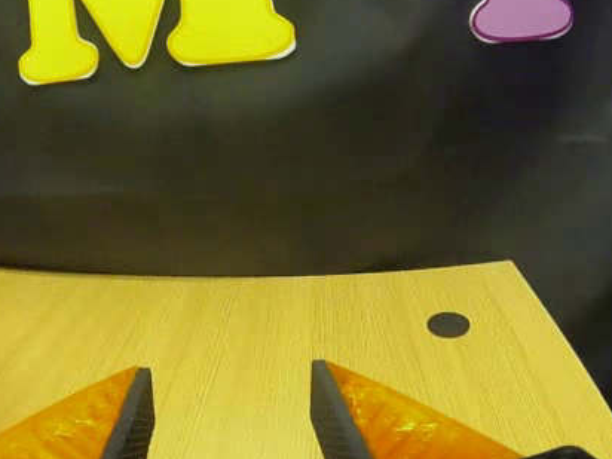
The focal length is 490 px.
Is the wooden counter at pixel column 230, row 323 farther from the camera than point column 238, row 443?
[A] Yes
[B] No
A
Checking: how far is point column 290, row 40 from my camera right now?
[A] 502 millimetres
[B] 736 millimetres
A
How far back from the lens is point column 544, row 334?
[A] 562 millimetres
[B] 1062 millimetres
A
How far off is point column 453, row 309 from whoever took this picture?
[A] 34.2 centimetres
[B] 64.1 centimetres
B
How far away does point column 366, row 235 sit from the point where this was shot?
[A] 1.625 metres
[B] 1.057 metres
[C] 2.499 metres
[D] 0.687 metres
D
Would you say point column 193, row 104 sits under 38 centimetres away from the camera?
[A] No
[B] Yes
A
